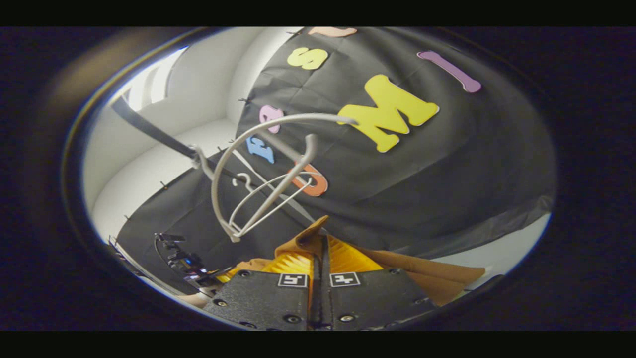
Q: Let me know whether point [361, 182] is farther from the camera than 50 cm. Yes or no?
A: yes
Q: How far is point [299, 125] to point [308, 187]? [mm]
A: The real-world distance between point [299, 125] and point [308, 187] is approximately 507 mm.
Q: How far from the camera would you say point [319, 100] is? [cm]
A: From the lens, point [319, 100] is about 57.8 cm away.
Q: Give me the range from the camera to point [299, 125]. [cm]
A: Seen from the camera, point [299, 125] lies at a depth of 73.6 cm.
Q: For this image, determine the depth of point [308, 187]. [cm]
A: In this image, the depth of point [308, 187] is roughly 107.8 cm.
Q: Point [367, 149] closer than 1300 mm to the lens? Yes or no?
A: yes
